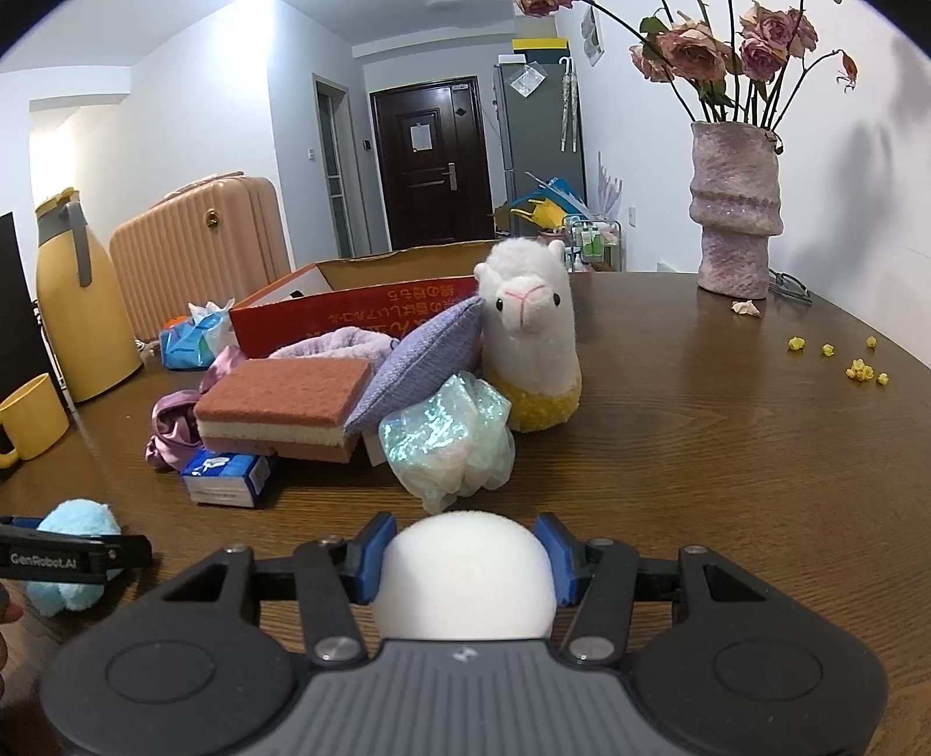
<question>From the iridescent bath pouf @ x=454, y=448 to the white round sponge @ x=463, y=576: what is the 3D move in camera-relative left/right, up/down and forward/back? Round it.</question>
<answer>Right by 0.00 m; down by 0.03 m; back by 0.09 m.</answer>
<question>To be placed on the white alpaca plush, does the white round sponge have to go down or up in the frame?</question>
<answer>Up.</answer>
<question>Is the width of the iridescent bath pouf smaller than 0.04 m? Return a boolean.</question>
<answer>False</answer>
<question>If the white alpaca plush were pushed to the white round sponge, would it move closer to the viewer or farther from the viewer?</question>
<answer>Closer.</answer>
